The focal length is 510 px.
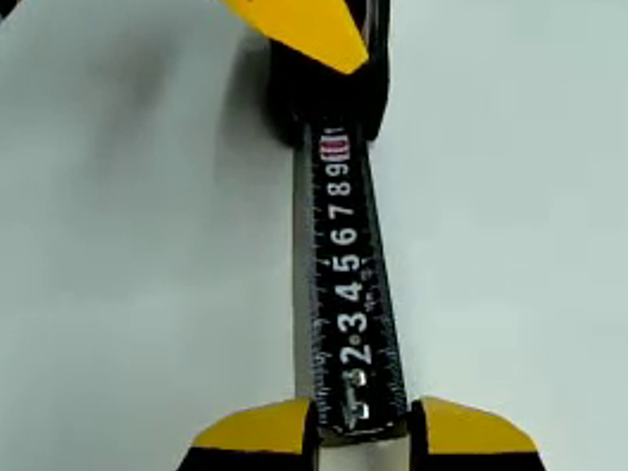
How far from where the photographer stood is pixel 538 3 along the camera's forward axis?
0.27 m

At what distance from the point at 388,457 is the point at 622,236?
119 millimetres

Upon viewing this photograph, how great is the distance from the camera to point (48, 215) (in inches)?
7.10

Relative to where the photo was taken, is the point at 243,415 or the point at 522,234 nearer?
the point at 243,415

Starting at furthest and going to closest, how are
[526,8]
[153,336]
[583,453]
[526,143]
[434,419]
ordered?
[526,8], [526,143], [153,336], [583,453], [434,419]

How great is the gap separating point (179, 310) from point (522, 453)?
0.11 meters

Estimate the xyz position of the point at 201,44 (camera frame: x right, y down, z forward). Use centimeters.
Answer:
(-6.3, -10.0, 25.1)

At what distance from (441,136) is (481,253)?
0.193 ft

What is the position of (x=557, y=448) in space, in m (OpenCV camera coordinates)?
(0.068, 0.065, 0.126)

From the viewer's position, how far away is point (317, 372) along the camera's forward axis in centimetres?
12.4

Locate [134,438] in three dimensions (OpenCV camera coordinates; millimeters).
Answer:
(-53, 61, 133)

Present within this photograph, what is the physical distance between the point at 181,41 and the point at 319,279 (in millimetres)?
174

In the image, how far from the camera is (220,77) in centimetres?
23.2

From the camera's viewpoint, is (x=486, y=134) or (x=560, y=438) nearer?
(x=560, y=438)

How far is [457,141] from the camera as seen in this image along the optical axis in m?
0.20

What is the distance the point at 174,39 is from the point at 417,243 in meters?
0.18

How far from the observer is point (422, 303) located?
0.16 meters

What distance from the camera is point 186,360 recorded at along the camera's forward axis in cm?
14.8

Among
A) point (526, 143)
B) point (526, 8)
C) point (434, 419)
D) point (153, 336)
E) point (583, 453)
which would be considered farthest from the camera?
point (526, 8)

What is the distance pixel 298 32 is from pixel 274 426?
0.11m

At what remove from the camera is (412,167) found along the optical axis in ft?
0.63

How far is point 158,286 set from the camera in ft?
0.53

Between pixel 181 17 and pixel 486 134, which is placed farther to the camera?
pixel 181 17
